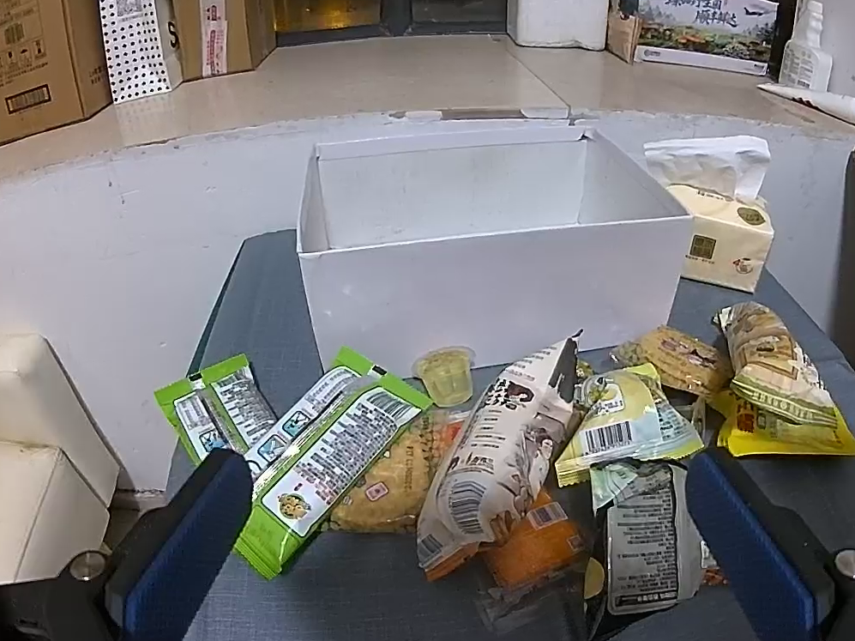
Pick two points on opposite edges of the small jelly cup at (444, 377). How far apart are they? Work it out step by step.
Real size: about 4.0 cm
Opposite edges: (417, 377), (472, 377)
Size in the image = 472 - 417 = 55 px
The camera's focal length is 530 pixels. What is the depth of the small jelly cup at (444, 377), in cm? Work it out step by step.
Distance = focal length * real size / size in the image = 530 * 4.0 / 55 = 38.5 cm
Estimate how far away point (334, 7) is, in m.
0.925
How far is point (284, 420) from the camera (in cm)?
31.3
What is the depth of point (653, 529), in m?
0.250
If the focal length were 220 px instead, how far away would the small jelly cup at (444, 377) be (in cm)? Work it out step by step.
Distance = focal length * real size / size in the image = 220 * 4.0 / 55 = 16.0 cm
